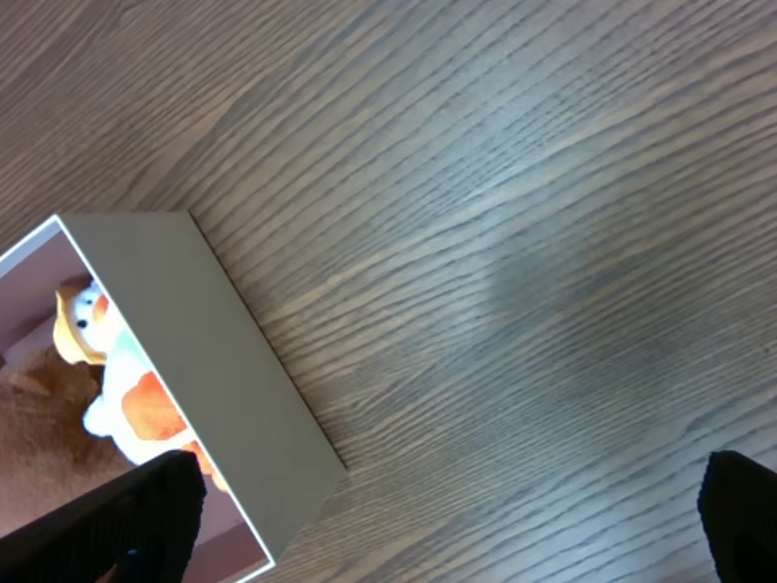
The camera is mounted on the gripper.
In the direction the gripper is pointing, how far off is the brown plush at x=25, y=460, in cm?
About 15.0 centimeters along the axis.
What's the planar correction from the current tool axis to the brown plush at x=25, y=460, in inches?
Go 9.2 inches to the left and 5.3 inches down.
